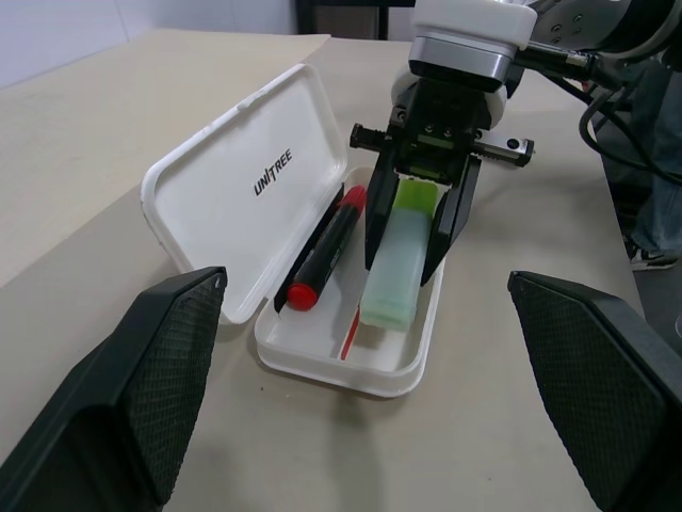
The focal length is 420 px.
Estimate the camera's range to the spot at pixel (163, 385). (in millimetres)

It's 67 mm away.

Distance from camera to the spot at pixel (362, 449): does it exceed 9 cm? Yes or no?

yes

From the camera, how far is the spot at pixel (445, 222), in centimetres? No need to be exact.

I'd say 19 cm.

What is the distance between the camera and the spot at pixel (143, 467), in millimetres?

63 mm from the camera.

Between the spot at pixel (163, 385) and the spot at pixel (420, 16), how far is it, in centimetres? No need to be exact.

Estimated: 16 cm.

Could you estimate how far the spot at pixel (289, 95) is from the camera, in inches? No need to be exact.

The spot at pixel (289, 95) sits about 10 in away.

